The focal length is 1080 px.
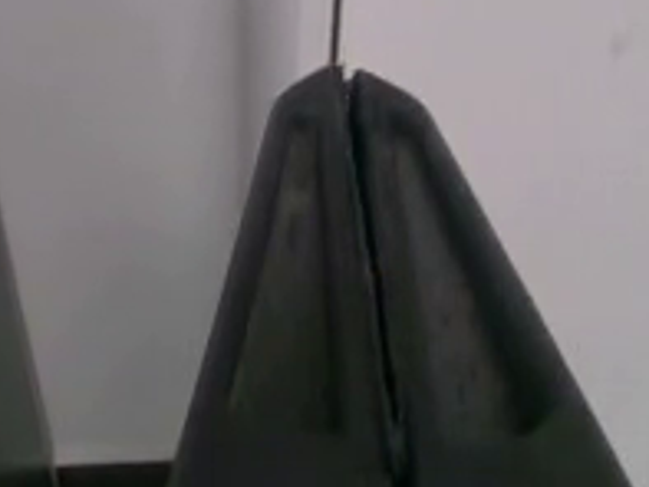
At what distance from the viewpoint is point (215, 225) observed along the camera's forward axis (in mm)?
773

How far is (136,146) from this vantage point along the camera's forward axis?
2.336ft

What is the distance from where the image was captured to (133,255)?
30.89 inches

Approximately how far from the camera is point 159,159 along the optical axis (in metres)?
0.721

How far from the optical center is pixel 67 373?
2.873ft

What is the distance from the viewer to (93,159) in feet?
2.347

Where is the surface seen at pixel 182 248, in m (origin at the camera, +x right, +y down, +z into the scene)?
(-0.104, 0.003, 0.785)

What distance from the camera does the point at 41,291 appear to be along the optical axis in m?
0.803

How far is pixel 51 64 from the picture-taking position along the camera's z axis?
65.7 cm

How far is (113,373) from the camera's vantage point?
34.69 inches
